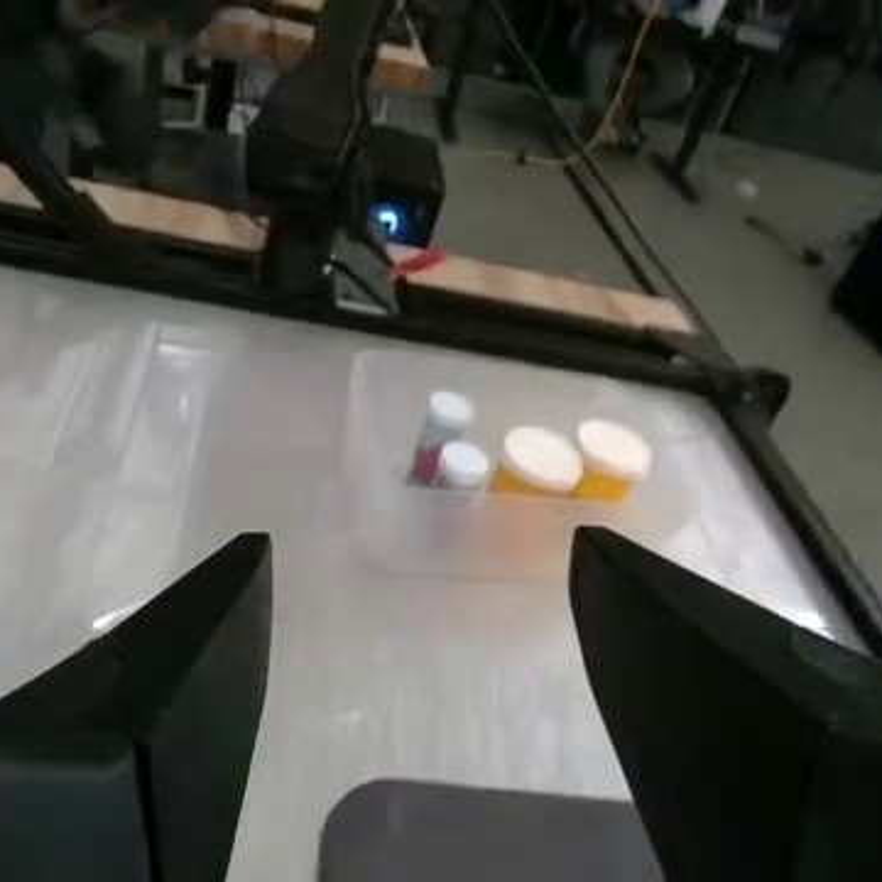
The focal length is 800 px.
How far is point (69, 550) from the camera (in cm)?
39.2
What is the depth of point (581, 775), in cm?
35.3
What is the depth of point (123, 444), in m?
0.460
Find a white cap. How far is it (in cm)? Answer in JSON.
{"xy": [545, 464], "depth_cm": 42.2}
